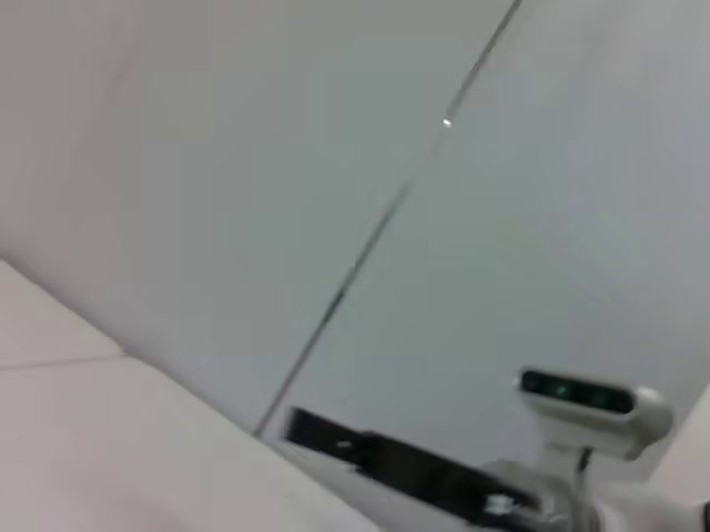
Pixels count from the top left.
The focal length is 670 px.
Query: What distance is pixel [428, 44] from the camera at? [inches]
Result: About 30.0 inches.
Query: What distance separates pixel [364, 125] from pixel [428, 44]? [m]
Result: About 0.114 metres.
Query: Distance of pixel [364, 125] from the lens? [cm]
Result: About 77.6 centimetres.
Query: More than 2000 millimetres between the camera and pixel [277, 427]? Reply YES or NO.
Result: NO.
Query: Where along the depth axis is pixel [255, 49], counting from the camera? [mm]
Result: About 801 millimetres.
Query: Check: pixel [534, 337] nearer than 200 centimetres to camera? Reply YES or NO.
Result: YES.
